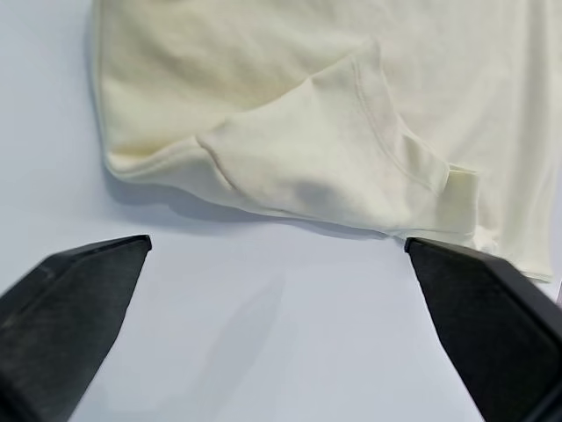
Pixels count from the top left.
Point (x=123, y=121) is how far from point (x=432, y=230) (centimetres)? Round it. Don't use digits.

twenty centimetres

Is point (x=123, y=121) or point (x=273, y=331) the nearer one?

point (x=123, y=121)

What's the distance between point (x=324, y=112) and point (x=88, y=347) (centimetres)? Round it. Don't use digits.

thirteen centimetres

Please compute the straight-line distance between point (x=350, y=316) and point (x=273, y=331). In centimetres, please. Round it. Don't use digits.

six centimetres

